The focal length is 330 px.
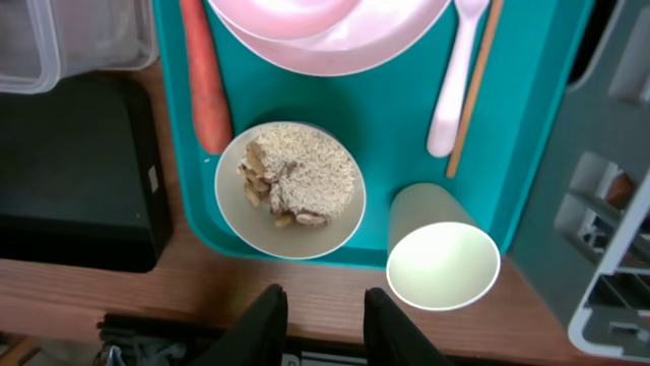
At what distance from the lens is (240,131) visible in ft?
0.934

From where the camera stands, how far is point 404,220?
244 mm

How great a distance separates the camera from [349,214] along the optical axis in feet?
0.902

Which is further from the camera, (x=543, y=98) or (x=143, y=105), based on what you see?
(x=143, y=105)

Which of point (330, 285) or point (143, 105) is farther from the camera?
point (330, 285)

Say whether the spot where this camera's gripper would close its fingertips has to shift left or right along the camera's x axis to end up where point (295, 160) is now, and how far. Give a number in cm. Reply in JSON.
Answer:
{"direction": "left", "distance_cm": 2.5}

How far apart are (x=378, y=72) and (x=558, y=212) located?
0.170 meters

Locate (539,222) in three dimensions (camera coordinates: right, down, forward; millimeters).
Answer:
(170, 30, 261)

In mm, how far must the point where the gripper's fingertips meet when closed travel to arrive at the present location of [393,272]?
153

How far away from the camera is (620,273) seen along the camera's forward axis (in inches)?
11.62

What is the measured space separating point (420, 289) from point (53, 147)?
35.8cm

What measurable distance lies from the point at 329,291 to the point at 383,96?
21.3cm

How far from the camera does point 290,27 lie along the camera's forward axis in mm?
236

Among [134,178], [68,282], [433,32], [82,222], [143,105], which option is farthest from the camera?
[68,282]

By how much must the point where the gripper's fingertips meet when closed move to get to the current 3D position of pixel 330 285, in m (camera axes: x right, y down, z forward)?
(0.006, 0.074, 0.258)

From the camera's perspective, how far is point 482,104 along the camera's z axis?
25.8 centimetres

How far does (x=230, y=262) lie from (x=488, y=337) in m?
0.296

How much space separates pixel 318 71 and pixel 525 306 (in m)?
0.315

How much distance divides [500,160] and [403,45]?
130mm

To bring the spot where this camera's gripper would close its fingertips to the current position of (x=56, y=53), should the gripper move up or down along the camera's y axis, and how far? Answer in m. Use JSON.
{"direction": "up", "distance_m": 0.104}

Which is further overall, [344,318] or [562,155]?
[344,318]

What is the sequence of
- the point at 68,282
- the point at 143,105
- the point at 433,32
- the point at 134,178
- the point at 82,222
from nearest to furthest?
the point at 433,32
the point at 143,105
the point at 134,178
the point at 82,222
the point at 68,282

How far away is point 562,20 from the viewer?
8.88 inches

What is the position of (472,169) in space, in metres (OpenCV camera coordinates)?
(0.126, -0.013, 0.282)

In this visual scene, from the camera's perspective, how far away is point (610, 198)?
0.696 ft

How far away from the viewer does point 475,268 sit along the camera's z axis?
24.0 cm

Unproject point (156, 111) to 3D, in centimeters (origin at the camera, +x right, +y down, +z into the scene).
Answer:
(-14.9, -6.4, 28.9)
